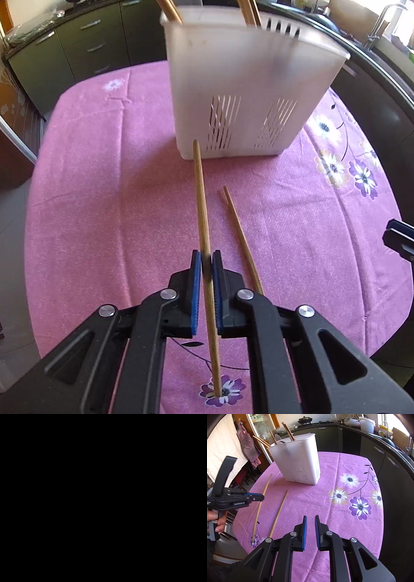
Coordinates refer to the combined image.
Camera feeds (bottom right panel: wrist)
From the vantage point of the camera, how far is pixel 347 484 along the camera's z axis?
0.241 meters

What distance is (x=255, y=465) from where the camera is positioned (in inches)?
42.17

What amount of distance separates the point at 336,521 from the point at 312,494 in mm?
111

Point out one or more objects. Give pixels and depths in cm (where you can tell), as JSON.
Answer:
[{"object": "checked apron", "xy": [248, 446]}, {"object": "holder", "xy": [297, 459], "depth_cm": 18.9}, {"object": "pink flowered cloth", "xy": [349, 494], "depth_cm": 22.1}]

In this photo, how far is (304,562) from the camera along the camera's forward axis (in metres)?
0.147

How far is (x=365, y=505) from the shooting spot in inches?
7.44

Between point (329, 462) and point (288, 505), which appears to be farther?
point (329, 462)

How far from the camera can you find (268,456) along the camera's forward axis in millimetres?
1049

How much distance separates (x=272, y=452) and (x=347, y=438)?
1.261 meters

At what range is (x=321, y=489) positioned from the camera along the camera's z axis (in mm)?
251

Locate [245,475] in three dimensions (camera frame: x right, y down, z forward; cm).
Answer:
(-150.5, -55.7, 136.3)

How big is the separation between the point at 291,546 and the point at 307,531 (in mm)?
132

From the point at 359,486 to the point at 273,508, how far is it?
0.991ft

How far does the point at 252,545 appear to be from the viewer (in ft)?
0.614

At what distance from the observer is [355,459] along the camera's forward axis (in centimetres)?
31.2

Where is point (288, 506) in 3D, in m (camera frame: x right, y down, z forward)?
(-0.066, 0.023, 0.243)

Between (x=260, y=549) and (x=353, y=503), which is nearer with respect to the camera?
(x=260, y=549)

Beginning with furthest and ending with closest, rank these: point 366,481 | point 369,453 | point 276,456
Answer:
point 369,453, point 366,481, point 276,456
